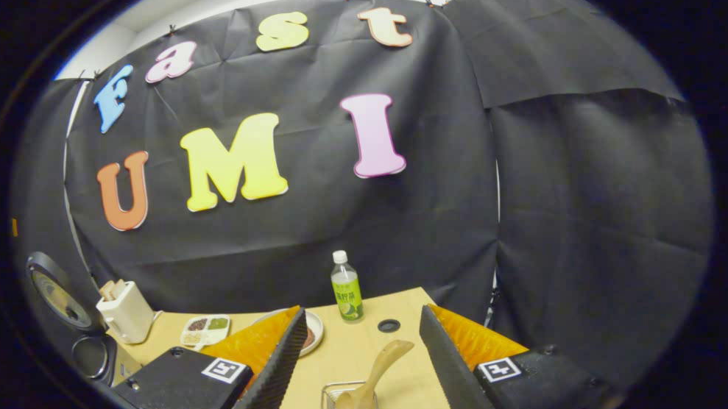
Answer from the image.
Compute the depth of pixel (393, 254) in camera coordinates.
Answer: Its depth is about 78.6 centimeters.
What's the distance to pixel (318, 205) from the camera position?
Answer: The depth is 73.1 centimeters.
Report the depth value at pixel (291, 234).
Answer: 71.4 centimeters.
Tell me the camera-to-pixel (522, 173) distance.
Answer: 71.1 centimeters, roughly.
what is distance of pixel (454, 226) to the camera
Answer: It's roughly 81.8 centimeters from the lens.
